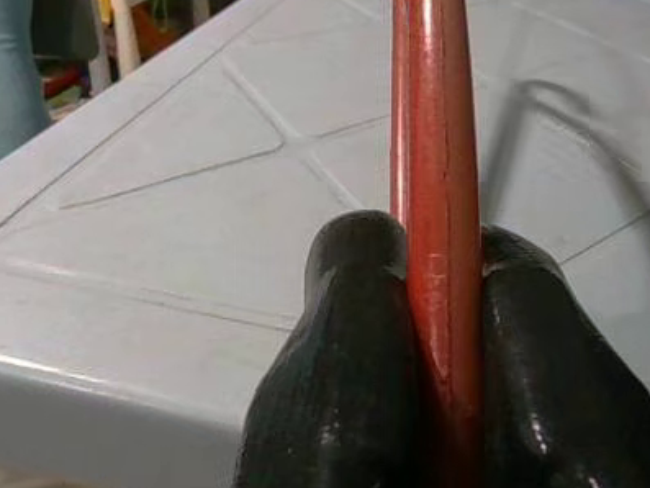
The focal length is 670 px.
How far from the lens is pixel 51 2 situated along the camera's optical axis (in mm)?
753

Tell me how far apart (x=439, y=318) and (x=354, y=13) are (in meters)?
0.387

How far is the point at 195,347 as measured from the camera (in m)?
0.180

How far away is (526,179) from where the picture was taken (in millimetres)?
254

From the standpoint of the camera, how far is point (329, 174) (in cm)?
25.4

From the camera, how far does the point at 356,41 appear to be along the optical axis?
381 millimetres

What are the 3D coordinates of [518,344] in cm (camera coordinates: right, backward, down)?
(1.8, -6.3, 1.0)

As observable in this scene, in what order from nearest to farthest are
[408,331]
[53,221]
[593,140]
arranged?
[408,331]
[53,221]
[593,140]

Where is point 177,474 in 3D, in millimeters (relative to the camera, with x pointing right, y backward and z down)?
(-37, -177, 58)

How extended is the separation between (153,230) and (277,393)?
0.170 meters

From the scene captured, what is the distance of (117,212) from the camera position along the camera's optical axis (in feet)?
0.760

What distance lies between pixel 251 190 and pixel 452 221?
17.4 cm

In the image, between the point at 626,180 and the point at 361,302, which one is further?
the point at 626,180

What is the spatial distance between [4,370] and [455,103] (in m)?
0.142

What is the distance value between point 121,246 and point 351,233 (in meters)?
0.147

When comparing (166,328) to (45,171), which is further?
(45,171)

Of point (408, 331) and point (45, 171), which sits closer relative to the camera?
point (408, 331)

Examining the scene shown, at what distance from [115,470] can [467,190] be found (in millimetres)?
141

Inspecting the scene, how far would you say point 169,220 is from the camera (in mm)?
228

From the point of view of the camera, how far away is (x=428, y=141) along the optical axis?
84 mm

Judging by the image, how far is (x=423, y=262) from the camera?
0.245 ft

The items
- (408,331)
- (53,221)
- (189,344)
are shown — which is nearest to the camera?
(408,331)

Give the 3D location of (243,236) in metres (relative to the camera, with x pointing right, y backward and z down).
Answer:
(-0.026, -0.221, -0.003)
